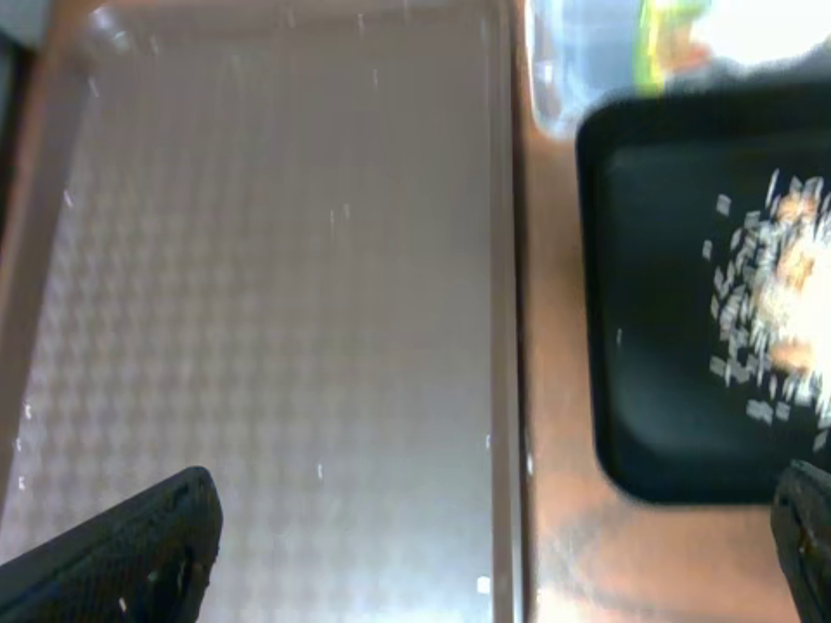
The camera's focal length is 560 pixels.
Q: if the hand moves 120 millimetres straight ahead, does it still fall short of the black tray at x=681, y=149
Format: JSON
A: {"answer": true}
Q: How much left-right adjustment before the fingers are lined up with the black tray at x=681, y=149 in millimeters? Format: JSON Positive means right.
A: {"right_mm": 101}
